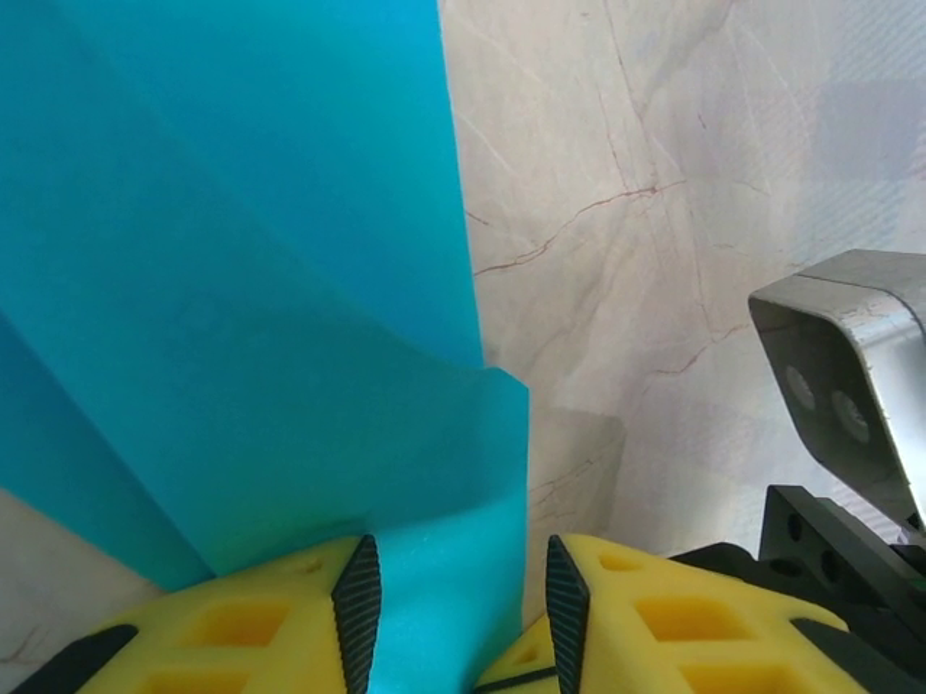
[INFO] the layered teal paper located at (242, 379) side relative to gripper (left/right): Left.
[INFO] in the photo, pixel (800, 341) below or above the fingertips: Above.
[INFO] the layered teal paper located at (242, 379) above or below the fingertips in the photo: Above.
